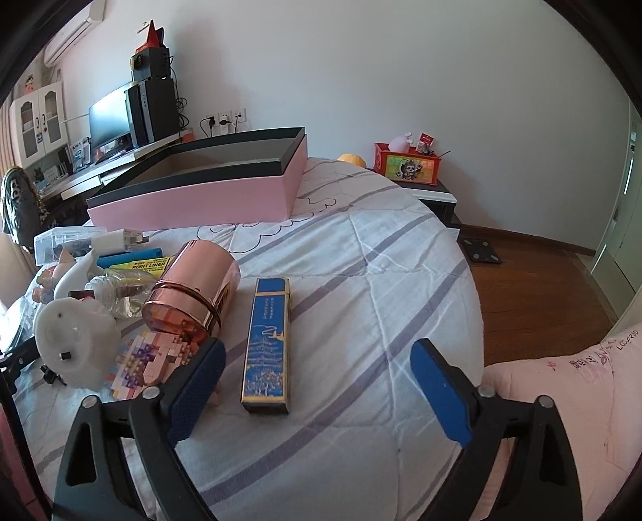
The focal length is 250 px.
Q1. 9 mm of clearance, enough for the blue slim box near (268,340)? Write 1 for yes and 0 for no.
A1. 0

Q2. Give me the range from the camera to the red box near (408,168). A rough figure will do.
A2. 1099 mm

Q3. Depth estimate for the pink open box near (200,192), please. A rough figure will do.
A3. 210 mm

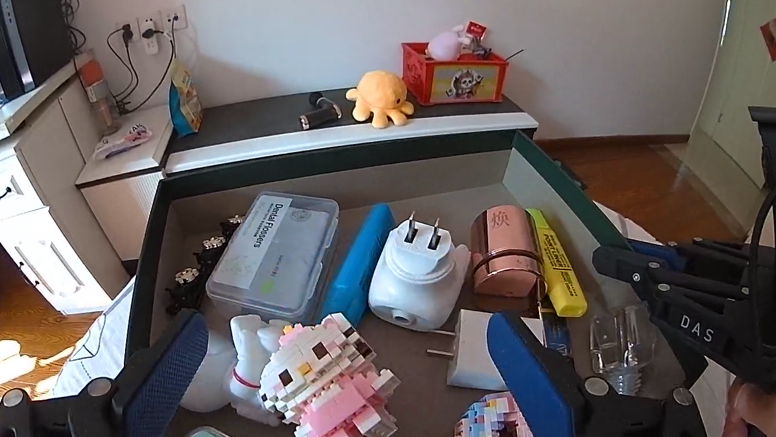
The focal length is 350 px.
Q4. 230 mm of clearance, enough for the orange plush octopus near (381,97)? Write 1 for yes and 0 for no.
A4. 1

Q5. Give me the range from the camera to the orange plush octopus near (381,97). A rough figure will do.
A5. 974 mm

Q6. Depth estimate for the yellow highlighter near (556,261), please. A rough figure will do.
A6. 195 mm

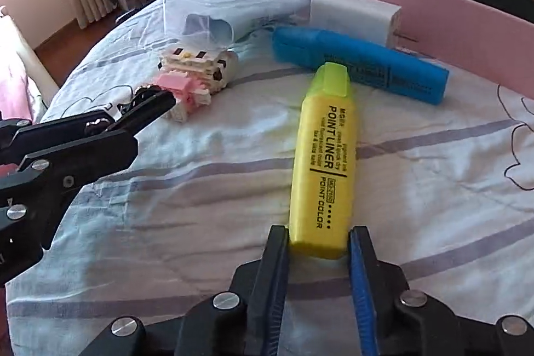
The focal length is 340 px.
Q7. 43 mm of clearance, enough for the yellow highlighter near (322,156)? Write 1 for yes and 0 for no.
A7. 1

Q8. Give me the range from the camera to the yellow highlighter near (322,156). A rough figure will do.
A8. 134 mm

